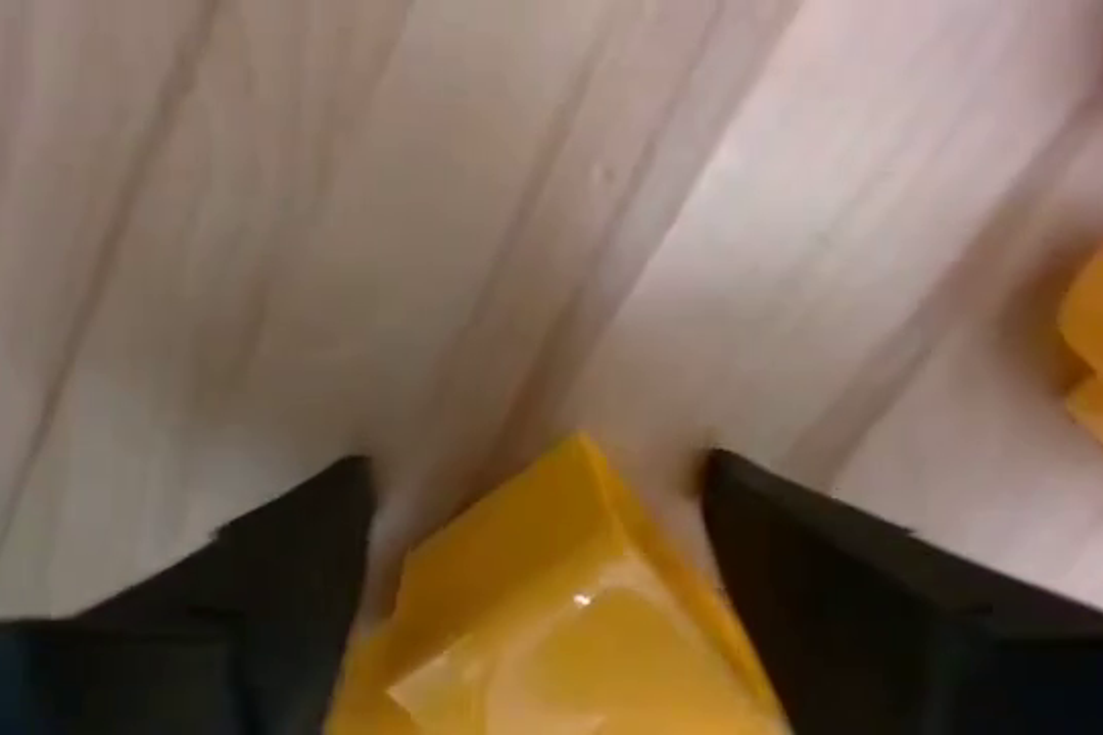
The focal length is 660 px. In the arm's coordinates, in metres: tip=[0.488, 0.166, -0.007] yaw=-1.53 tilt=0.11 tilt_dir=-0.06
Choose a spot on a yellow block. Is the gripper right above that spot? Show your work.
Yellow block: at (568, 595)
Going straight down, the gripper lands at: (543, 482)
Error right in the image ≈ 0.001 m
Error up in the image ≈ -0.002 m
Image right, in the arm's axes = (cos(yaw), sin(yaw)) = (cos(-1.53), sin(-1.53)) = (0.041, -0.999)
Image up, in the arm's axes = (-sin(yaw), cos(yaw)) = (0.999, 0.041)
Move = error right × image right + error up × image up = 0.001 × (0.041, -0.999) + (-0.002) × (0.999, 0.041) = (-0.002, -0.001) m
Goal = tip + move = (0.488, 0.166) + (-0.002, -0.001) = (0.486, 0.165) m
Distance to move = √((-0.002)² + (-0.001)²) = 0.002 m
Lined up (within 0.02 m)? 0.002 < 0.02, so yes
